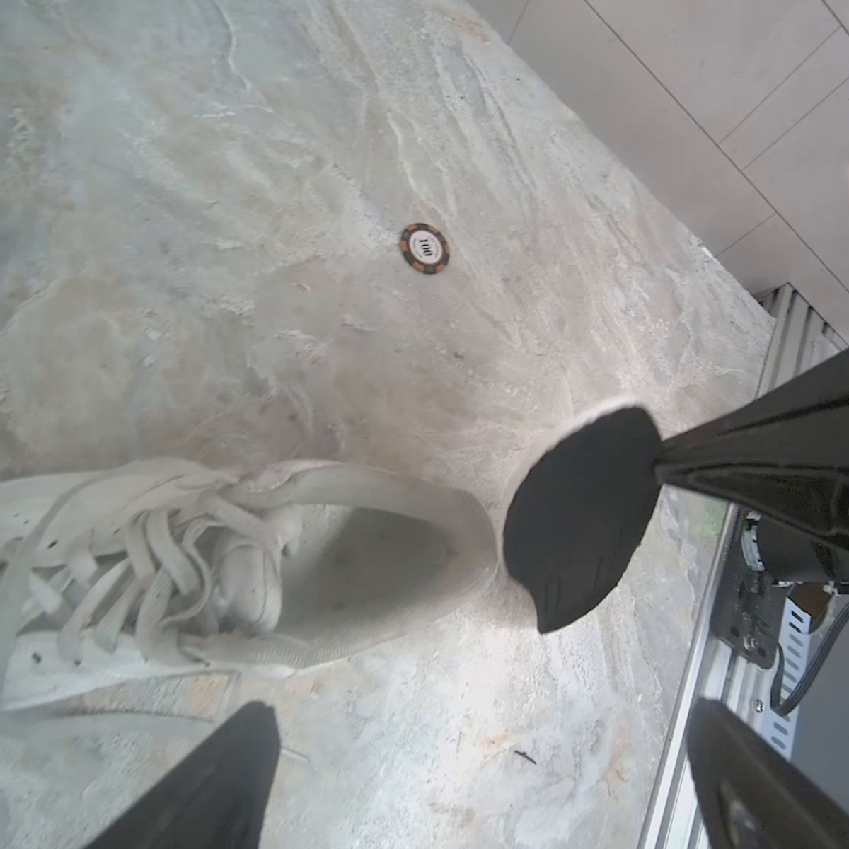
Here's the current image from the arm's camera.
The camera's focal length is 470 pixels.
(1) Where along the depth axis is the white shoe at pixel 22,593, counting from the camera?
Solution: 180 mm
(2) Is the gripper going to be short of the poker chip at pixel 423,243 even after moving 500 mm in the direction it points?
Solution: nope
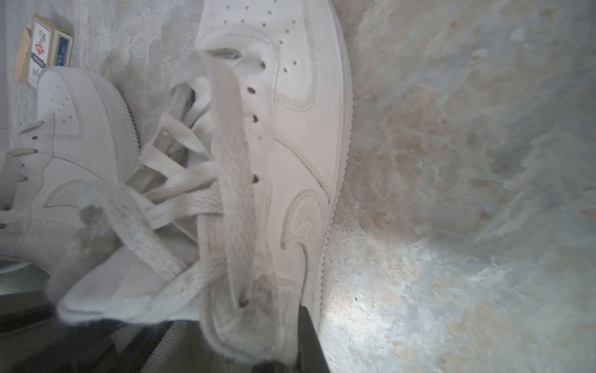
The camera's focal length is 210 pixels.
(3) Where along the depth axis is the shoe at pixel 276,131, counting from the camera?
Solution: 90 mm
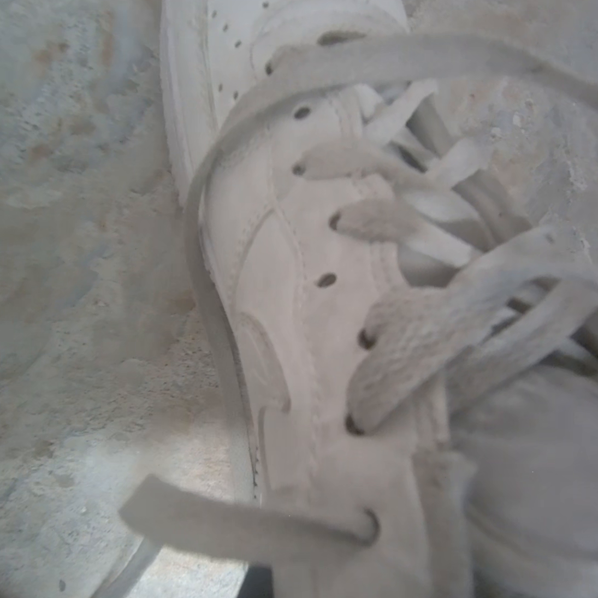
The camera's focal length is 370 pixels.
(4) Where along the depth axis is the shoe at pixel 374,335, counting from the camera?
Solution: 65 mm
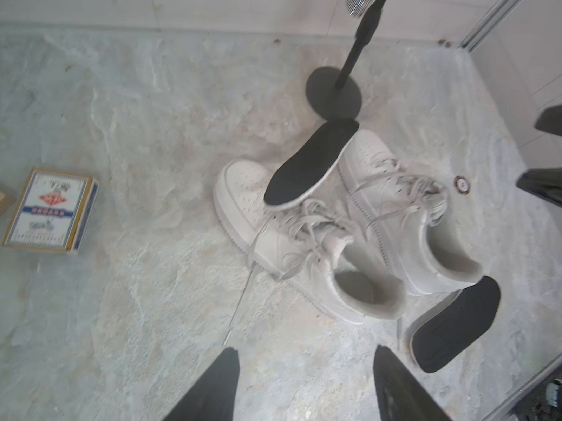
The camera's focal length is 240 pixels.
(5) Where along the depth axis is the insole at pixel 448,334, counting from the camera?
Solution: 385 mm
